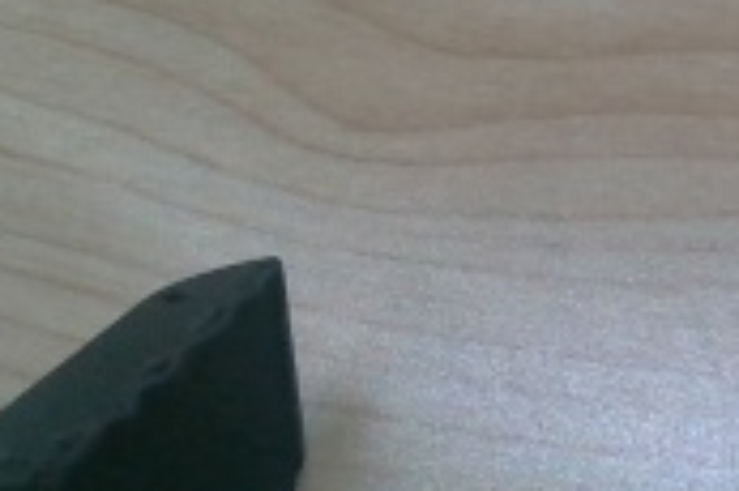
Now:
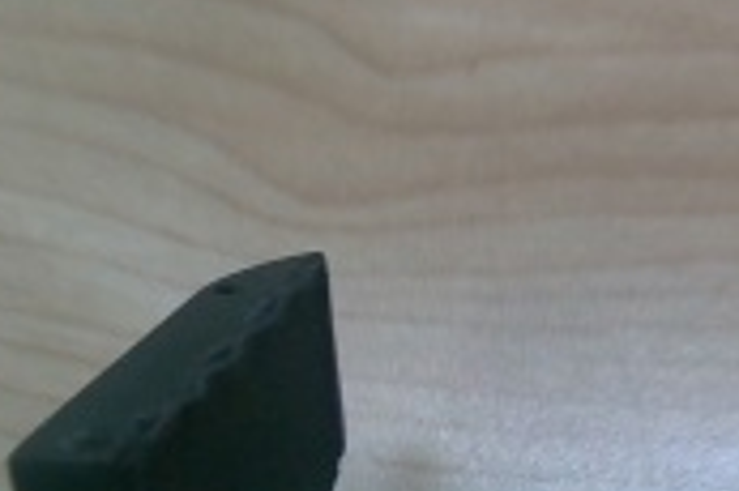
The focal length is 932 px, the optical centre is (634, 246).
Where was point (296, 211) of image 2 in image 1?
[338, 138]
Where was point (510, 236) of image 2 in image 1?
[576, 178]
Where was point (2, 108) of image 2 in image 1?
[11, 9]
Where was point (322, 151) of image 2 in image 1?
[367, 72]
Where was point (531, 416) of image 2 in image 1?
[599, 381]
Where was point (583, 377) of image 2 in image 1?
[657, 341]
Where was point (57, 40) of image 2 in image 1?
out of view
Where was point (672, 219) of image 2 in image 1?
out of view
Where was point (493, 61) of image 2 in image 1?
out of view
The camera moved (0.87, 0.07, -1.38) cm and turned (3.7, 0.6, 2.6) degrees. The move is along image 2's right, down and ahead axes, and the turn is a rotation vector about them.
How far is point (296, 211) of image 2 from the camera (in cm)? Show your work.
In image 1: (338, 138)
Lens distortion: small
With the camera's turn undone = (338, 138) rotated by (-3.7, -0.6, -2.6) degrees = (325, 212)
Disparity in x = 325 − 296 = 29 px
Pixels from centre = 325 − 634 = -309 px
Depth = (focal length × move right − pixels from centre × move ahead) / disparity = (932 × 0.87 − (-309) × (-1.38)) / 29 = (810.84 − 426.42) / 29 = 384.42 / 29 = 13.3 cm
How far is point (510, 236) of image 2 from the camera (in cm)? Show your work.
In image 1: (576, 178)
Lens distortion: small
With the camera's turn undone = (576, 178) rotated by (-3.7, -0.6, -2.6) degrees = (565, 241)
Disparity in x = 565 − 510 = 55 px
Pixels from centre = 565 − 634 = -69 px
Depth = (focal length × move right − pixels from centre × move ahead) / disparity = (932 × 0.87 − (-69) × (-1.38)) / 55 = (810.84 − 95.22) / 55 = 715.62 / 55 = 13.0 cm
